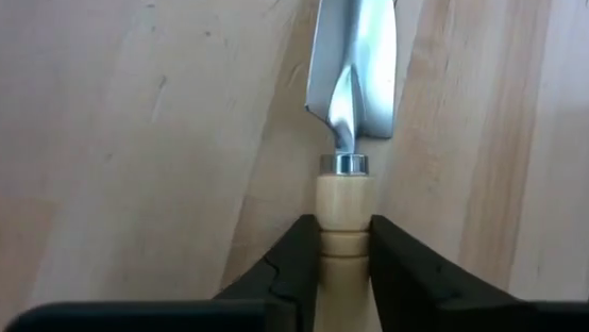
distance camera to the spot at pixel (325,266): 97 mm
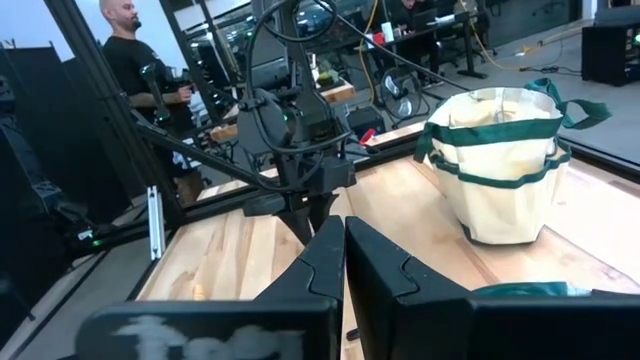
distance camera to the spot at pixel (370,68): 3787 mm
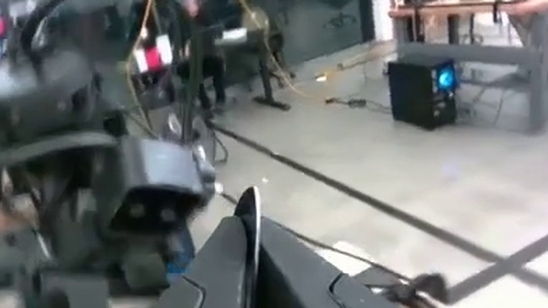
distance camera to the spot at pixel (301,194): 2908 mm
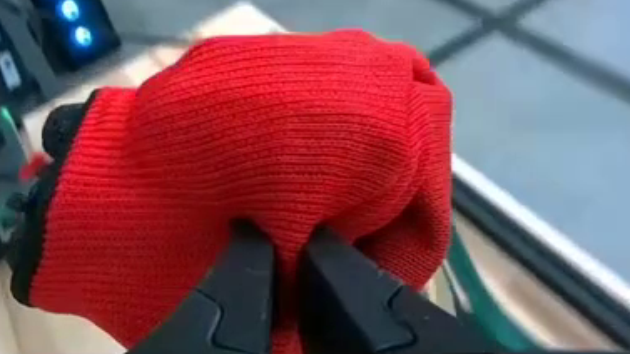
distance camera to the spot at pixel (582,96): 1660 mm
